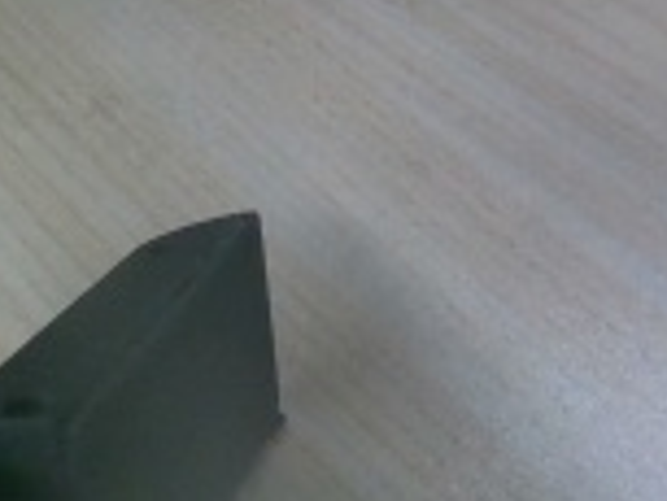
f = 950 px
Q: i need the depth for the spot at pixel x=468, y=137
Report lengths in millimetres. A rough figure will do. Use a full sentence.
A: The depth of the spot at pixel x=468, y=137 is 119 millimeters.
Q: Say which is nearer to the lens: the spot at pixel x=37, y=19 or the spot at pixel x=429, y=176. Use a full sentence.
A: Comparing the spot at pixel x=37, y=19 and the spot at pixel x=429, y=176, the smaller distance from the camera belongs to the spot at pixel x=429, y=176.
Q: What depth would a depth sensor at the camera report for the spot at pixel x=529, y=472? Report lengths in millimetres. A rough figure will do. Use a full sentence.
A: Along the camera's viewing axis, the spot at pixel x=529, y=472 is 99 millimeters out.
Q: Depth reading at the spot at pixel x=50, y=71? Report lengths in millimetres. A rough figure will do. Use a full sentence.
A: The spot at pixel x=50, y=71 is at a depth of 137 millimeters.
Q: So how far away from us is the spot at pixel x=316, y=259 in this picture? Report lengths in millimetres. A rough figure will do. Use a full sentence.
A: The photo places the spot at pixel x=316, y=259 at a depth of 116 millimeters.
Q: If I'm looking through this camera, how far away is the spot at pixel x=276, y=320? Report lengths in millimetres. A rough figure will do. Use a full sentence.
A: The spot at pixel x=276, y=320 is at a depth of 113 millimeters.
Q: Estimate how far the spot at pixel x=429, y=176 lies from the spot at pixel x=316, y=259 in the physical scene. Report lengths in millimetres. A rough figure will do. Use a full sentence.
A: A straight line from the spot at pixel x=316, y=259 to the spot at pixel x=429, y=176 would be 17 millimeters long.
